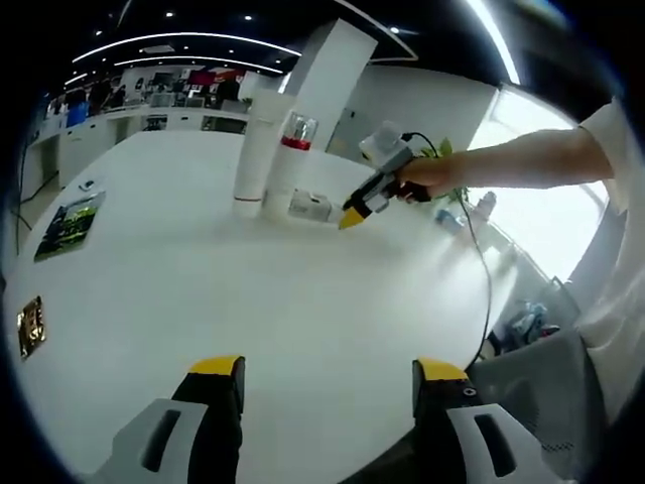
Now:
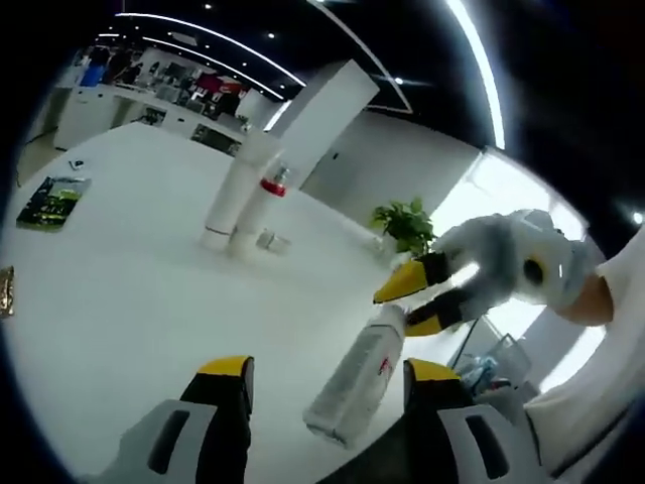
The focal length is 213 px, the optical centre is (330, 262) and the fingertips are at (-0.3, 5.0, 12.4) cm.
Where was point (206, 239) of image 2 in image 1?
[237, 210]
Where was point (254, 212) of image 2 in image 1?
[282, 171]
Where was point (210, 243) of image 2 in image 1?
[242, 213]
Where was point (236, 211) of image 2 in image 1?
[262, 174]
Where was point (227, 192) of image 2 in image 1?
[248, 158]
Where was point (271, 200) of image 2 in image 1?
[297, 156]
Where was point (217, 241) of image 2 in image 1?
[249, 209]
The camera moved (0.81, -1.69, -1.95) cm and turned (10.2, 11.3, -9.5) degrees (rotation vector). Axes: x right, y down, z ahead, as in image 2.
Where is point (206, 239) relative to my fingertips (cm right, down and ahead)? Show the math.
Match in image 1: (237, 210)
Lens distortion: too large to triangulate
Depth ≈ 27.7 cm
Right of the camera ≈ -18.5 cm
Down from the camera ≈ -3.5 cm
From the fingertips = (right, down, depth) − fingertips = (-18.5, -3.5, 27.7) − (-0.3, 5.0, 12.4) = (-18.2, -8.5, 15.3) cm
Between the fingers? no
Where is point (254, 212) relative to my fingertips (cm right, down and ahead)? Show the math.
Match in image 1: (282, 171)
Lens distortion: too large to triangulate
Depth ≈ 28.6 cm
Right of the camera ≈ -10.9 cm
Down from the camera ≈ -7.2 cm
From the fingertips = (right, down, depth) − fingertips = (-10.9, -7.2, 28.6) − (-0.3, 5.0, 12.4) = (-10.6, -12.2, 16.2) cm
Between the fingers? no
